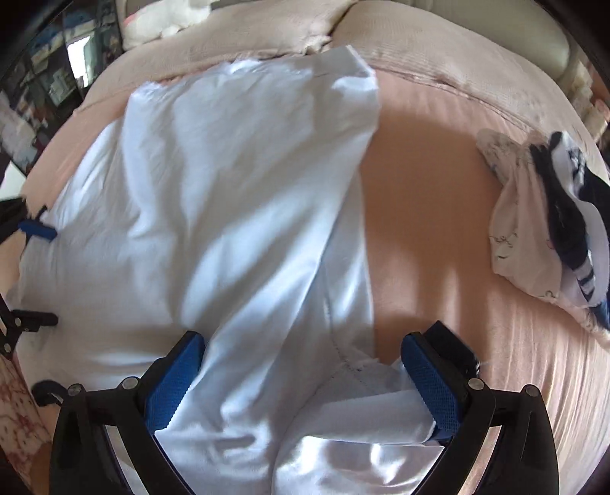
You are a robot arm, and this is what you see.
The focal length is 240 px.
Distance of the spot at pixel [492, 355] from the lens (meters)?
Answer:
Approximately 0.107 m.
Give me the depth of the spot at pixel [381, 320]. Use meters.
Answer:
The spot at pixel [381, 320] sits about 0.119 m away.
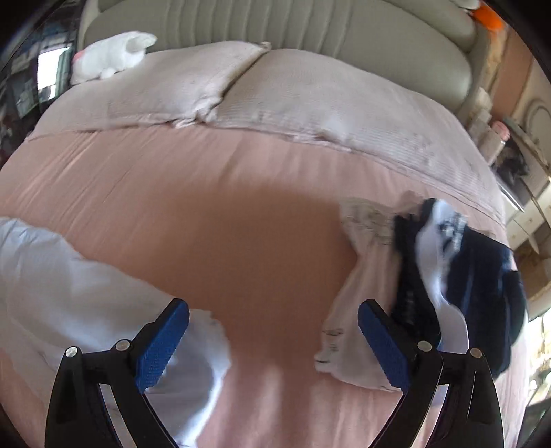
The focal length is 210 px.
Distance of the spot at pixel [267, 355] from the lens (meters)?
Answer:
Approximately 0.123 m.
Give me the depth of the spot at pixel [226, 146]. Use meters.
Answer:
The spot at pixel [226, 146] sits about 0.234 m away.
